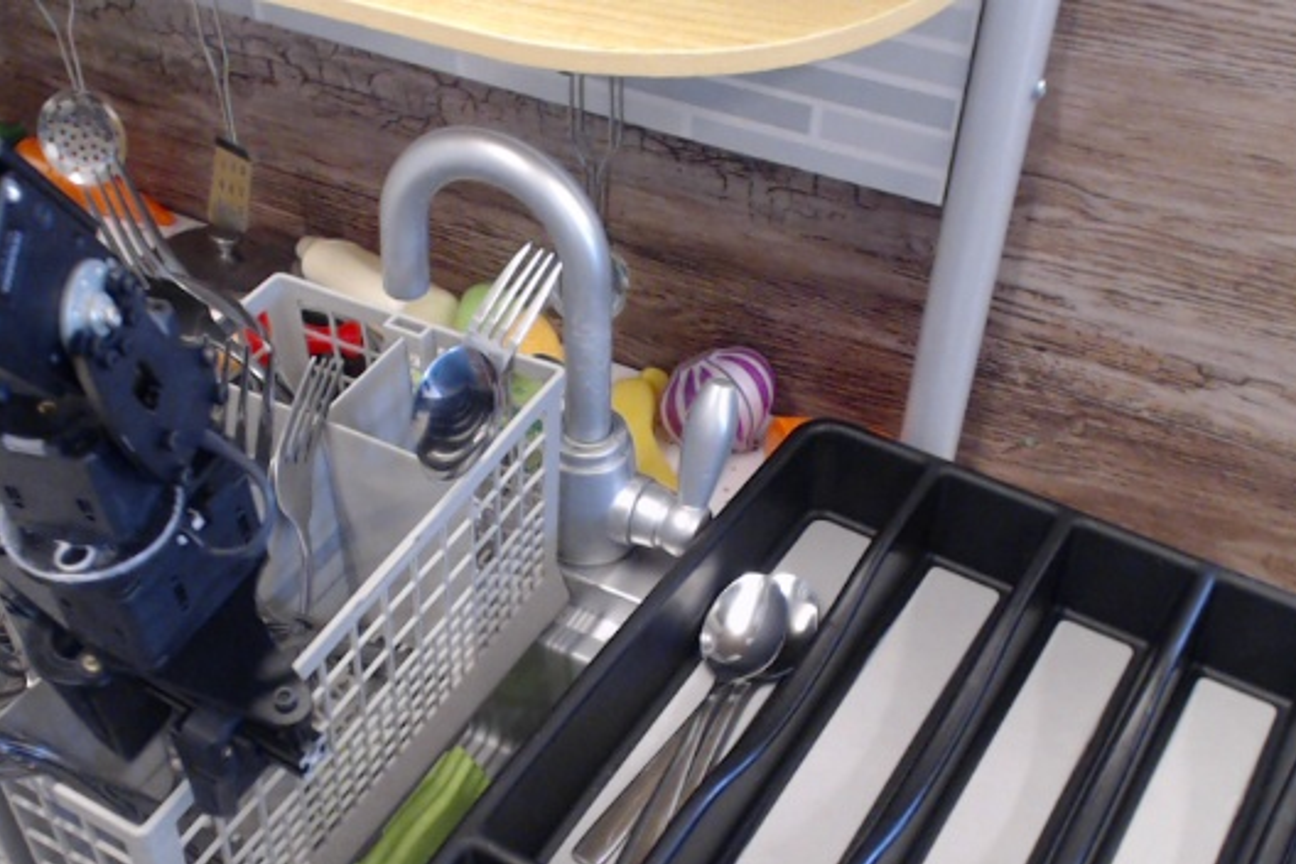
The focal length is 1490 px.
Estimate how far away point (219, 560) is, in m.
0.364
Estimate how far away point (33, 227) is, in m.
0.256
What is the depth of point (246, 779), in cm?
41.0
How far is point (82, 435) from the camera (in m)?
0.301
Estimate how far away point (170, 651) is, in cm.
36.2
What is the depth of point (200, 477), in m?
0.341
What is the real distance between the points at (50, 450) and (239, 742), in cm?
10.4
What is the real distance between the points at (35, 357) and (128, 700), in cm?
17.1
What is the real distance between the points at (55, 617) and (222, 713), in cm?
4.8
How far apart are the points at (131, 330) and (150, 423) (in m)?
0.023
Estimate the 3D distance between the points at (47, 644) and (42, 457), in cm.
9.5
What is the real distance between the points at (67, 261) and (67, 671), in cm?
14.7
